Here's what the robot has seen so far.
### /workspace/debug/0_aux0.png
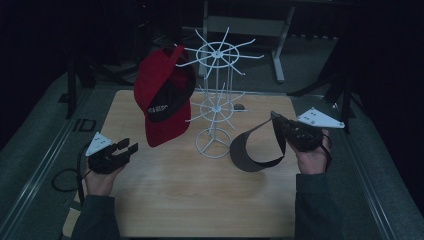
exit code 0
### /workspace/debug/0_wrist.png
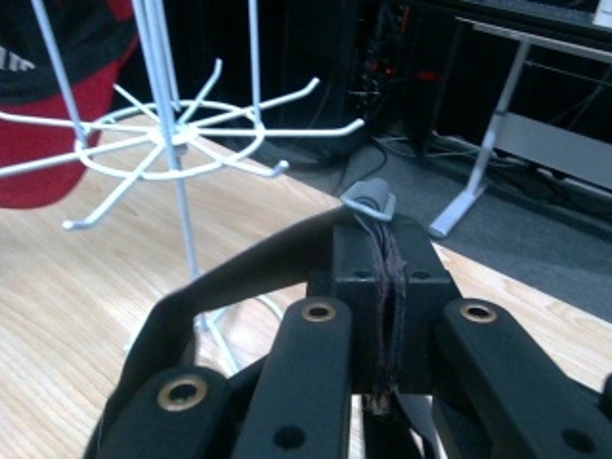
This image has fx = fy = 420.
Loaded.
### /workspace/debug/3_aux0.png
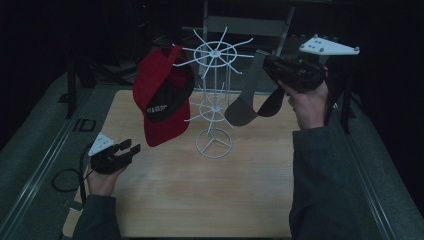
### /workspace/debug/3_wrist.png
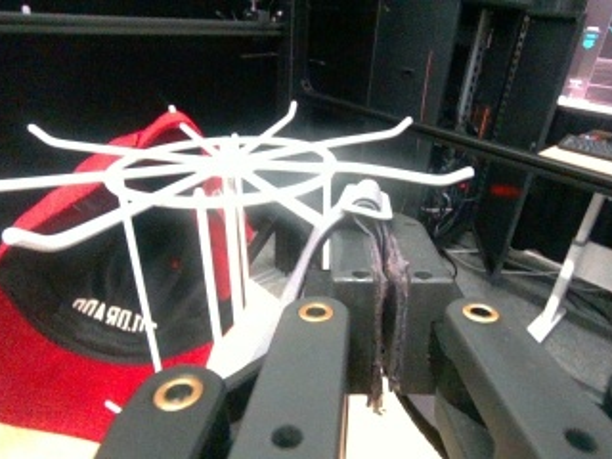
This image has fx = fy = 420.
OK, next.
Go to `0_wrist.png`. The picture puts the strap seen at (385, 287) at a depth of 3.3 inches.
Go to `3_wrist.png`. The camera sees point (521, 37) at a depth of 64.8 inches.
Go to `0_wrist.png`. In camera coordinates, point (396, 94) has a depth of 77.8 inches.
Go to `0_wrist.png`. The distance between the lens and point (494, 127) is 59.1 inches.
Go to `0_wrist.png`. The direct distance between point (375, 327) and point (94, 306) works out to 14.9 inches.
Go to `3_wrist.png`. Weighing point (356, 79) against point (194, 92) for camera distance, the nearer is point (194, 92).
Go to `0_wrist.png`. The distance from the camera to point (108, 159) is 23.6 inches.
